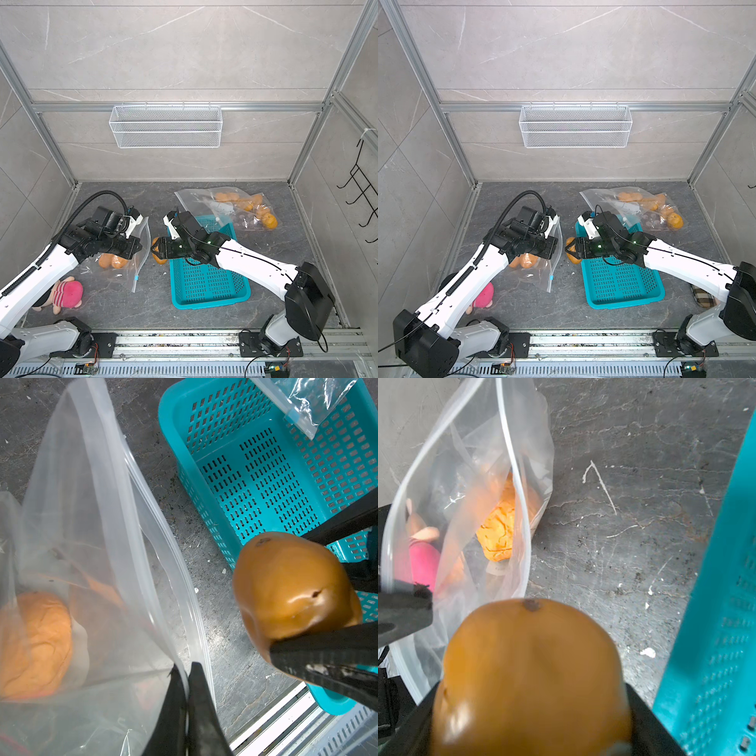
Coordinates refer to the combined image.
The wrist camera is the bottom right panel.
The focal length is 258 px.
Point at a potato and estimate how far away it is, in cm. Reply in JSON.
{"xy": [529, 687], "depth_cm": 6.5}
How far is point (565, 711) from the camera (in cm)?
6.4
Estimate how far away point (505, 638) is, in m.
0.071
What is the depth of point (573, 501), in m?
0.299
